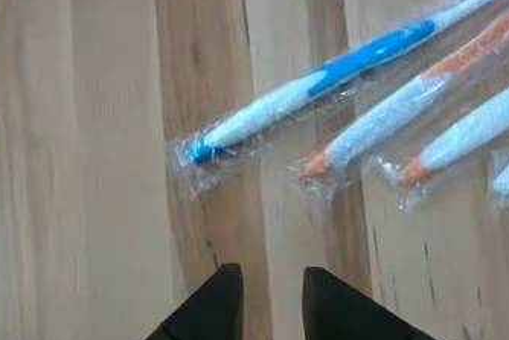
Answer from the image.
Does pushing the gripper 61 mm ahead make its fingertips overshoot the blue-handled brush at <261, 110>?
Answer: No.
Approaching the blue-handled brush at <261, 110>: gripper up or down in frame?
Answer: Up.
